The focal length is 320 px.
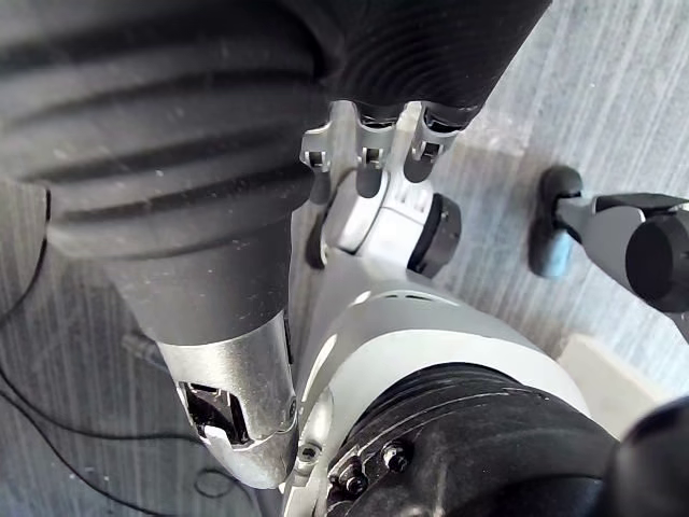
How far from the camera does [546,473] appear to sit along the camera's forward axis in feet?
0.266

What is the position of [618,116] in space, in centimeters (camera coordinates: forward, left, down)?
(52.7, -46.2, -25.2)

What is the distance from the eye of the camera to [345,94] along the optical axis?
100 millimetres

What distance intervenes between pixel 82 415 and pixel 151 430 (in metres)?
0.163

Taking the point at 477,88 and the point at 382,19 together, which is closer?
the point at 382,19

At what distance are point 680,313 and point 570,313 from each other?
0.382 meters

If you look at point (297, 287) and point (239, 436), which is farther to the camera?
point (297, 287)

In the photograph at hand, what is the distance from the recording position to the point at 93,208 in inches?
1.69

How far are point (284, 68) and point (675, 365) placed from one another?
97.9 centimetres

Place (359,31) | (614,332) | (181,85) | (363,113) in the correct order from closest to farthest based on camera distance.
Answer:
(181,85)
(359,31)
(363,113)
(614,332)

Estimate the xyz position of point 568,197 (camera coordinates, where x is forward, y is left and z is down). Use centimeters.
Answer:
(52.3, -37.5, -11.8)

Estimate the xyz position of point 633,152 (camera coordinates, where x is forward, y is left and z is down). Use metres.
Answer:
(0.542, -0.501, -0.199)

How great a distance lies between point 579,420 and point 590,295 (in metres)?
0.667

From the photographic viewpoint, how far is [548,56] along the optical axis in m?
0.504

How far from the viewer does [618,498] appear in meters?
0.064

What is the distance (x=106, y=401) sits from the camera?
73.7cm

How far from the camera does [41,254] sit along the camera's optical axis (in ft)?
2.065

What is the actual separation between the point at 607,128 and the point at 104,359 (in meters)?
1.051

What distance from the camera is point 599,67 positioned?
506 millimetres

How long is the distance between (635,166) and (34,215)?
1.080m

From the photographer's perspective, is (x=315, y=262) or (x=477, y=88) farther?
(x=315, y=262)

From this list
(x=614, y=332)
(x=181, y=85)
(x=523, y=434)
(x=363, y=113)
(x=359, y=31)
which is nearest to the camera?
(x=181, y=85)

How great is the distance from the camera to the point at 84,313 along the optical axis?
66.8cm
